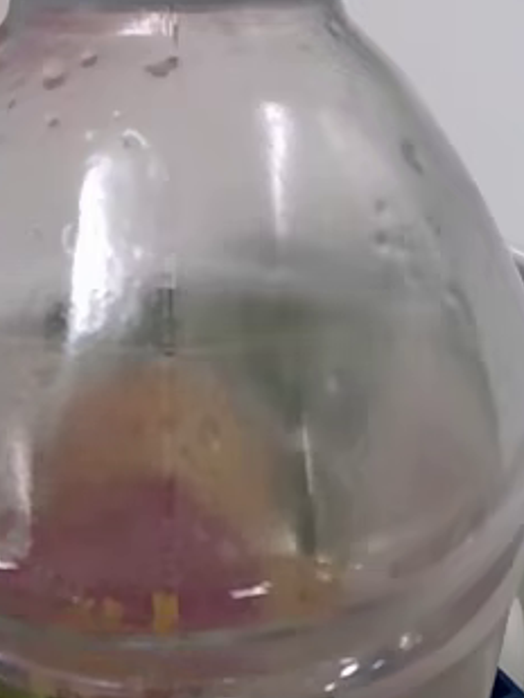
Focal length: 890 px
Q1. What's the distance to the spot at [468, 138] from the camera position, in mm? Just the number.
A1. 557

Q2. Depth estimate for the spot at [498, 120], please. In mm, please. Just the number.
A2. 560

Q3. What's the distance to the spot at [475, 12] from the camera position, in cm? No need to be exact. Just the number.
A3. 60

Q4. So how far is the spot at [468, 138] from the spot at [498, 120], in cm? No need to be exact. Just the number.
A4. 2

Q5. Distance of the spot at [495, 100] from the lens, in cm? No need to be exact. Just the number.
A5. 57

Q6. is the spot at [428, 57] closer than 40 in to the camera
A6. yes

